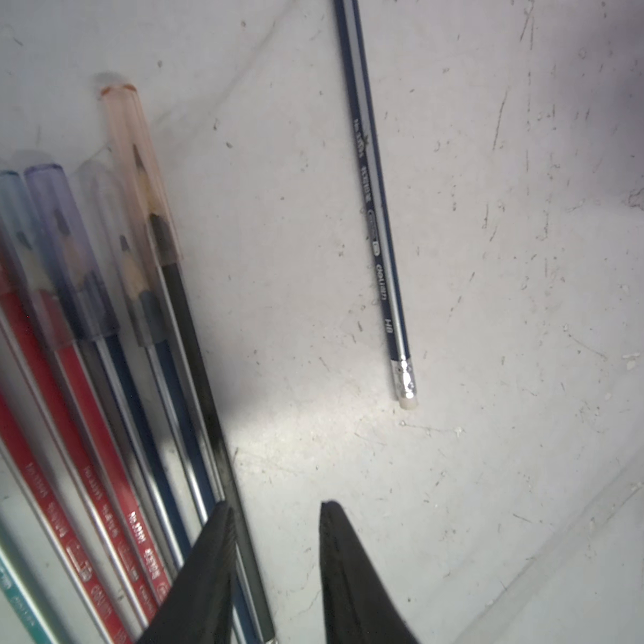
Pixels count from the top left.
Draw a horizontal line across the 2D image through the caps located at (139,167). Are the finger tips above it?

no

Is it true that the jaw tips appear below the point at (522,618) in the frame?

no

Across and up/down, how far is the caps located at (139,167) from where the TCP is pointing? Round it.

4 cm to the left, 8 cm up

